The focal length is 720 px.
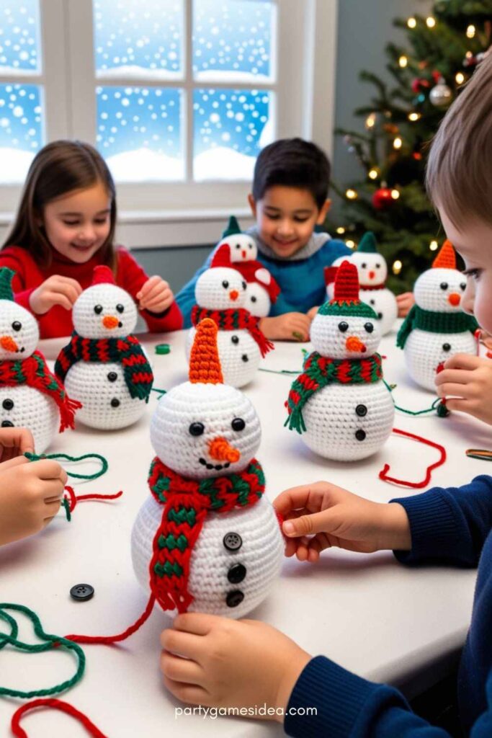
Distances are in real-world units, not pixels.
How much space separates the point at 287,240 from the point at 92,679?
1.27 meters

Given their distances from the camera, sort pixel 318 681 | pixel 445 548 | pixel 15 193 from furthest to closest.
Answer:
pixel 15 193 → pixel 445 548 → pixel 318 681

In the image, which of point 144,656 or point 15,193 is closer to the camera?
point 144,656

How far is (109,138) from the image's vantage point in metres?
2.31

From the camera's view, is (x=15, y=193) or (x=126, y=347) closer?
(x=126, y=347)

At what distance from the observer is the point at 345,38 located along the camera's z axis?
2.52 metres

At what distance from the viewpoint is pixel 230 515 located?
51cm

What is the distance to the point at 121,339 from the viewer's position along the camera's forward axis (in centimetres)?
89

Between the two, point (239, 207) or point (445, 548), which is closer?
point (445, 548)

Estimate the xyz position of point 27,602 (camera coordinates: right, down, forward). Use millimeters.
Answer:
(-170, 182, 562)

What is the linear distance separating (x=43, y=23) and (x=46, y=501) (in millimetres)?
1895

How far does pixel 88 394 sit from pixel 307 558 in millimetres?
376

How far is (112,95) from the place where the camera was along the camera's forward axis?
228 centimetres

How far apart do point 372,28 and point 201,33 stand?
0.64 metres

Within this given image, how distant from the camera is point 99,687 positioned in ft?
1.56

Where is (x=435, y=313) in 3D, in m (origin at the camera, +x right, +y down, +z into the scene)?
(0.27, -0.08, 1.03)

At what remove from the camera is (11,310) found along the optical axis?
2.54 feet

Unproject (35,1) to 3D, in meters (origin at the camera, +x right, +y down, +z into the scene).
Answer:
(-0.61, -1.06, 2.09)

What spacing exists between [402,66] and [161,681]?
7.57ft

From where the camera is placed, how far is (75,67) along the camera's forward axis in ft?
7.10

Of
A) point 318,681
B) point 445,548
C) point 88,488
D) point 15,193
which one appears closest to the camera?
point 318,681

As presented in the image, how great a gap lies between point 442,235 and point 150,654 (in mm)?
2120

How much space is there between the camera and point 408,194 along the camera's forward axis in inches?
90.3
